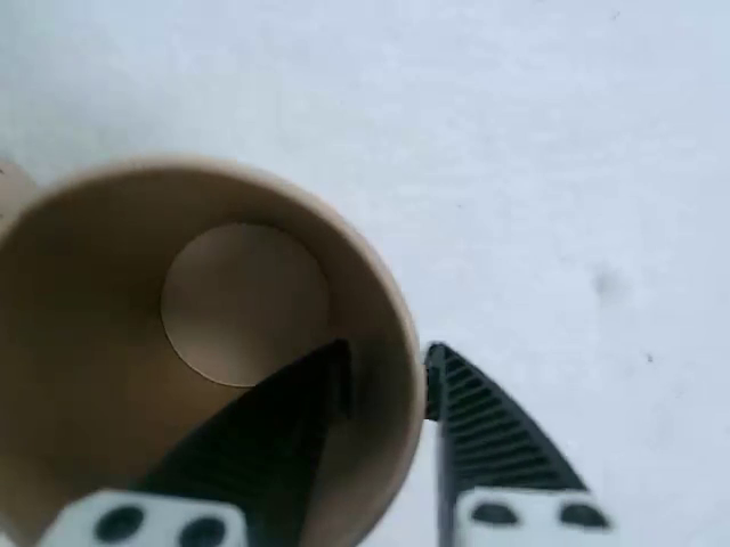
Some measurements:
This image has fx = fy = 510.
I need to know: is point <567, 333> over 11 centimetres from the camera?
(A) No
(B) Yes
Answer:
B
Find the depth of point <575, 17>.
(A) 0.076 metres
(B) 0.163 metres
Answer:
B
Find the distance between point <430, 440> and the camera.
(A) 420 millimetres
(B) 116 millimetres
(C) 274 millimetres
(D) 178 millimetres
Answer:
D
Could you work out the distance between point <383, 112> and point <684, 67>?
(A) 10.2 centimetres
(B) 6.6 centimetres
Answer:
A
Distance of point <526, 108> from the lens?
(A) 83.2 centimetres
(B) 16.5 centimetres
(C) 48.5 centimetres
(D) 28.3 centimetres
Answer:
B
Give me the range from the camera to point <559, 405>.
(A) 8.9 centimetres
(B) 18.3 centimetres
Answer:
B
